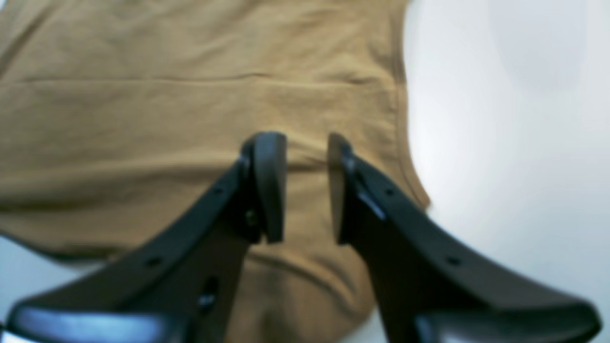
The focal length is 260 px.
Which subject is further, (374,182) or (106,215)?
(106,215)

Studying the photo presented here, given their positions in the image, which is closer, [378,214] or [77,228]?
[378,214]

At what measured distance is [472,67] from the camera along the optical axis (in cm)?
22.7

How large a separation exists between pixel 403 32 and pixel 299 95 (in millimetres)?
117

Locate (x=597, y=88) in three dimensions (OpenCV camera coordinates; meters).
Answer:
(0.242, -0.069, 0.212)

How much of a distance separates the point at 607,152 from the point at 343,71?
0.21 metres

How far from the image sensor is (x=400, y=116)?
216mm

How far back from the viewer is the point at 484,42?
23.5cm

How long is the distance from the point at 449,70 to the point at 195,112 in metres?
0.23

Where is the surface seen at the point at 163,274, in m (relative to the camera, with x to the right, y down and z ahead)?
(-0.029, 0.021, 0.053)

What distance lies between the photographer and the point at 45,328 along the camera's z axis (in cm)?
3.9

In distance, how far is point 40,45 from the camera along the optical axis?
28.3cm

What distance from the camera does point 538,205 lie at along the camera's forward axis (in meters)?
0.18

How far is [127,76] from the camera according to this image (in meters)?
0.26

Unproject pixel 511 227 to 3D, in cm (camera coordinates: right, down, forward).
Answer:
(14.4, 3.9, 18.2)

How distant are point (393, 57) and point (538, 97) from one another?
0.401 feet

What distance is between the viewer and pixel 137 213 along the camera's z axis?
8.46 inches

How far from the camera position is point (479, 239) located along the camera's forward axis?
180 millimetres

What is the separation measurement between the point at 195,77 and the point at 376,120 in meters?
0.18

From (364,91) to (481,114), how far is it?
96mm

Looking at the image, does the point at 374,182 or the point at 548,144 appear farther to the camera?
the point at 548,144
